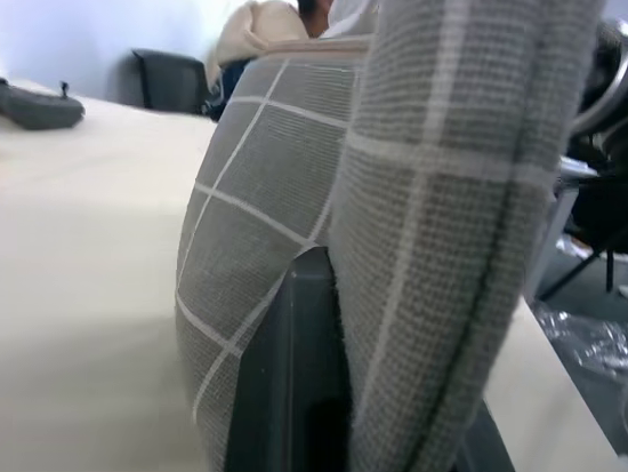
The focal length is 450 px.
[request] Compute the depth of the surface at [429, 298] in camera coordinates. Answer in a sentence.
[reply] The surface at [429, 298] sits 57 mm from the camera.
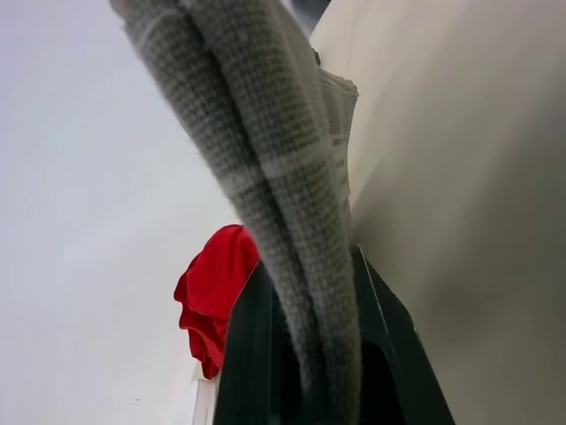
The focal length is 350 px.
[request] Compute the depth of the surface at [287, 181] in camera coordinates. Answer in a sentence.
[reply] The surface at [287, 181] sits 57 mm from the camera.
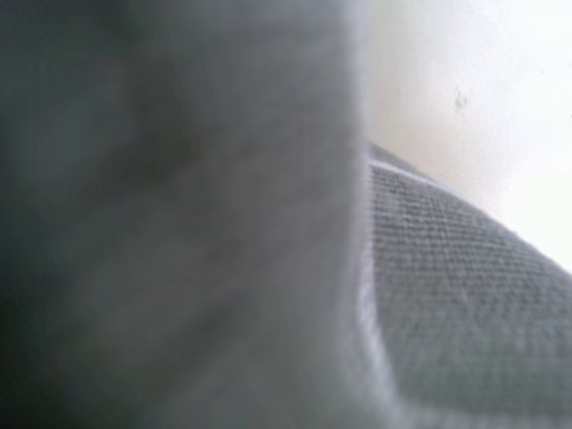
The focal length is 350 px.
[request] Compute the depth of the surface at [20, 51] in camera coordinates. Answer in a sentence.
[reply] The surface at [20, 51] sits 69 mm from the camera.
